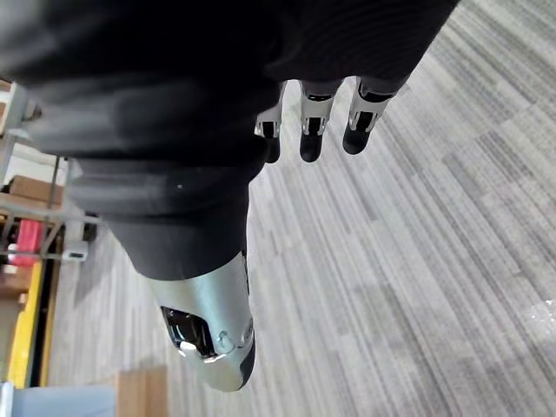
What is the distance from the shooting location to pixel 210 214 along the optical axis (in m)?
0.062

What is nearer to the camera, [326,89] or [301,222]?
[326,89]

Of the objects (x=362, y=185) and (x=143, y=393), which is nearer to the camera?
(x=362, y=185)

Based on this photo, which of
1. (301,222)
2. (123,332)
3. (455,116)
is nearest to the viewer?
(455,116)

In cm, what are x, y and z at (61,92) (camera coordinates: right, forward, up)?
(-3.7, 4.6, 2.2)

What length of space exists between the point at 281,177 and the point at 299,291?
399mm

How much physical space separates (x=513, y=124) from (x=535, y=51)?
0.564ft

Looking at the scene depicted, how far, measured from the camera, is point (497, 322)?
0.485 meters

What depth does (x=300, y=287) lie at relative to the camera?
0.782 metres

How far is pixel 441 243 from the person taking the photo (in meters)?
0.571

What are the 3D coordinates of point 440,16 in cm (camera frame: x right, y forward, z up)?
(4.3, 6.6, 5.1)

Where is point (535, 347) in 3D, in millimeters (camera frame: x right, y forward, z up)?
(456, 444, -225)

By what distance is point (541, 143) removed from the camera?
1.662 feet

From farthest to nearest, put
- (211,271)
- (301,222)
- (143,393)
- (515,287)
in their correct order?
(143,393), (301,222), (515,287), (211,271)

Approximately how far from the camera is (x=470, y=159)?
22.69 inches

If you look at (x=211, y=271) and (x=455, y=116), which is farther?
(x=455, y=116)

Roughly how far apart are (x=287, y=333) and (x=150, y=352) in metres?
0.862

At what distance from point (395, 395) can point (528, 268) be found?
361 millimetres

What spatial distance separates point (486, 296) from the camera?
0.504m

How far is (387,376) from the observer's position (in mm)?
577

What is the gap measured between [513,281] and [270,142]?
1.890 feet

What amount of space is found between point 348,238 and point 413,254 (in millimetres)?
163

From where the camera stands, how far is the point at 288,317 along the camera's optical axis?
784 millimetres
